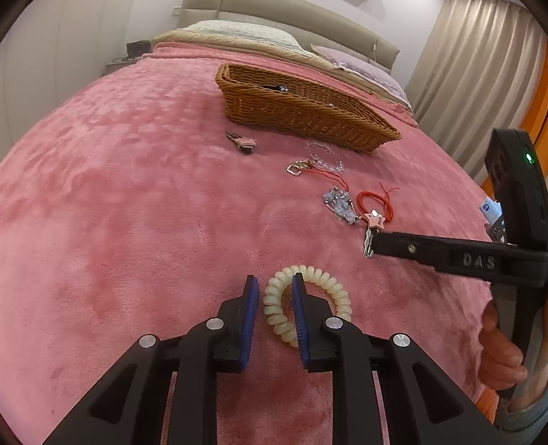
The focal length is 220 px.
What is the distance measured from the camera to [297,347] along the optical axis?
104 mm

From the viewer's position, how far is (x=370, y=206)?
0.728 feet

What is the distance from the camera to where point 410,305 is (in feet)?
0.471

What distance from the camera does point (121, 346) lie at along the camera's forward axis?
0.245 feet

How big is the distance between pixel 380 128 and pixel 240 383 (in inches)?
12.91

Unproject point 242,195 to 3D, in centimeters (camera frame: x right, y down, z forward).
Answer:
(-2.5, -2.1, 17.2)

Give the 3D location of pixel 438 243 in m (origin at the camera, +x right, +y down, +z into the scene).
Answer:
(0.103, 0.012, 0.111)

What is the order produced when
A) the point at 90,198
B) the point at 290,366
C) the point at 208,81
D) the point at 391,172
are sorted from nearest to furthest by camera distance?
the point at 290,366, the point at 90,198, the point at 391,172, the point at 208,81

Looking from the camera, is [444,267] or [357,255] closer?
[444,267]

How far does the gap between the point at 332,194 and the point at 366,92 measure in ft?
4.429

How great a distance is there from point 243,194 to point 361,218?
0.112m

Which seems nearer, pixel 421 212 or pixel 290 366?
pixel 290 366

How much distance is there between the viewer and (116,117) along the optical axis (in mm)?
210

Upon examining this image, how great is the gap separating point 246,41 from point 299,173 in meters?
1.104

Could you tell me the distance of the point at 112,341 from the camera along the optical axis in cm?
7.4

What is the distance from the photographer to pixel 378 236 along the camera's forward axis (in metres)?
0.165

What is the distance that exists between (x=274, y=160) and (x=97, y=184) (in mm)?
171

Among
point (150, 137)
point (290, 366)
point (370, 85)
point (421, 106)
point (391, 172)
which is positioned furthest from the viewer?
point (421, 106)

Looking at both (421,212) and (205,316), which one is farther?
(421,212)

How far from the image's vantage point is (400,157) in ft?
1.350

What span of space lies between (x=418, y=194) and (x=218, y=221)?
1.027 ft

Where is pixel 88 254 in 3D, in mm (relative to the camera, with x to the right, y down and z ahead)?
(-112, 19, 98)

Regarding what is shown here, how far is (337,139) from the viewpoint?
1.002ft
